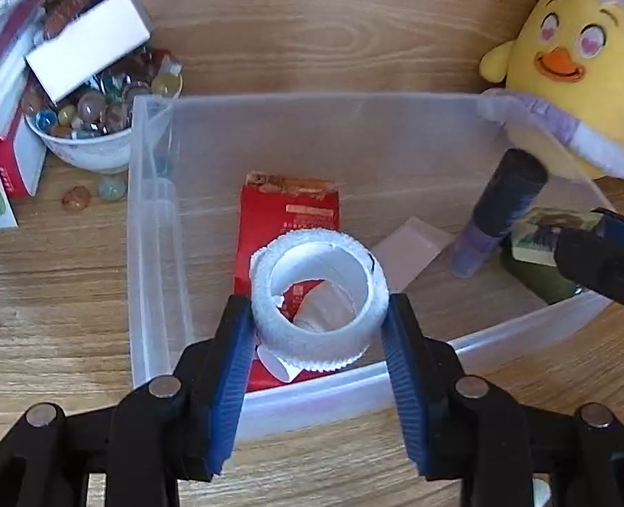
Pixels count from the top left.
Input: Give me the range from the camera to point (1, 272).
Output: approx. 20.7 cm
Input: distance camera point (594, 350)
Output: approx. 23.5 cm
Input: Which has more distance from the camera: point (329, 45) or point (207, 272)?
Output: point (329, 45)
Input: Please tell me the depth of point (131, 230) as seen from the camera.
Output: approx. 14.9 cm
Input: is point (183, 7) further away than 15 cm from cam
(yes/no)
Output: yes
